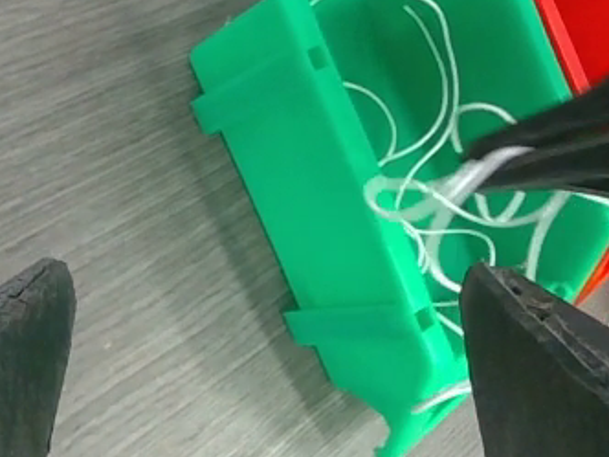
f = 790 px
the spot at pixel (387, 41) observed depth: 14.1 inches
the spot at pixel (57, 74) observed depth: 10.9 inches
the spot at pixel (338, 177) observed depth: 10.3 inches
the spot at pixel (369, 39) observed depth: 14.1 inches
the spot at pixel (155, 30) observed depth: 11.9 inches
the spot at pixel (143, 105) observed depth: 11.6 inches
